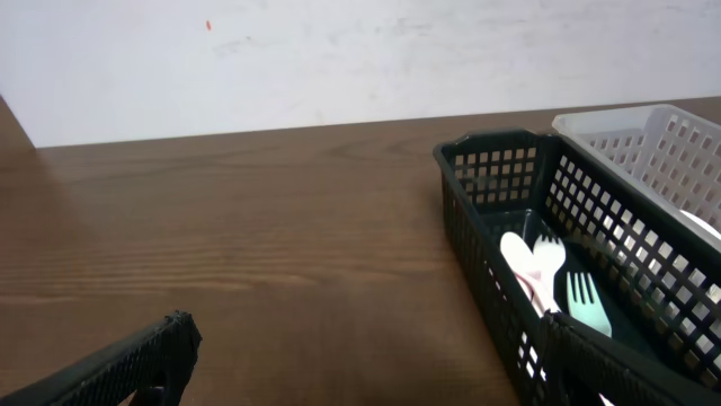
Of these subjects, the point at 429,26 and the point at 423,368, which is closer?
the point at 423,368

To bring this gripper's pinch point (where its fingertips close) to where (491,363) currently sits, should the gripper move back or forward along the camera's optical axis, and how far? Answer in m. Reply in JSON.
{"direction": "forward", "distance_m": 0.160}

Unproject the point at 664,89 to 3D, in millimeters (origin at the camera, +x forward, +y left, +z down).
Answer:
(594, -494, -186)

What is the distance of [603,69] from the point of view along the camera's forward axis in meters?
0.571

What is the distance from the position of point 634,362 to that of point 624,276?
0.256 m

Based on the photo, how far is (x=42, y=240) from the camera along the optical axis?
40.3 cm

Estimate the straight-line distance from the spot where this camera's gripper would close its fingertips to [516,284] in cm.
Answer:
14.1

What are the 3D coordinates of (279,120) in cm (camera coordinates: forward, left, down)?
(60.2, 13.7, -13.7)

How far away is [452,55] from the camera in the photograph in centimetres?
55.0

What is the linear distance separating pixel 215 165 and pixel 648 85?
69.3cm

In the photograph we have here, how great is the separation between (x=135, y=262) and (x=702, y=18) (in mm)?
818

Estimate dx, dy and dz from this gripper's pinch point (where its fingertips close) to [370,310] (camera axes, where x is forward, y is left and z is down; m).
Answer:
(0.203, -0.006, 0.054)

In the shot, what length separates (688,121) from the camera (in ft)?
1.113

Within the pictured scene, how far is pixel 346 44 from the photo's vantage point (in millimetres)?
536

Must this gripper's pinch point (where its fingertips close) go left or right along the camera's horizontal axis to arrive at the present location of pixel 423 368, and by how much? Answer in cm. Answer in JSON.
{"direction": "right", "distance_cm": 4.3}

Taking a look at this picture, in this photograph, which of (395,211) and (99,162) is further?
(99,162)

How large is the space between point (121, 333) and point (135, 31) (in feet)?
1.428

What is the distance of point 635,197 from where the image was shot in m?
0.257

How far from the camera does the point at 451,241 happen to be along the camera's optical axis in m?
0.353

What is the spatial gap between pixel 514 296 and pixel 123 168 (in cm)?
55.6

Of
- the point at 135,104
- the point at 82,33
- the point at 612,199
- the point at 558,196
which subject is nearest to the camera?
the point at 612,199

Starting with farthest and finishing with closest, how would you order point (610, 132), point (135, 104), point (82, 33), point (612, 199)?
point (135, 104) → point (82, 33) → point (610, 132) → point (612, 199)

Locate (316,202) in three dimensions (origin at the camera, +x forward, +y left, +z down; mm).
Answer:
(430, 56, -1)

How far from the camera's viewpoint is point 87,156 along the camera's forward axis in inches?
22.72

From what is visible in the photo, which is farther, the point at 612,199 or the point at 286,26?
the point at 286,26

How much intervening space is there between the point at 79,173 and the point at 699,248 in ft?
2.284

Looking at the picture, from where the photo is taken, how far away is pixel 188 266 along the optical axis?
35.5 cm
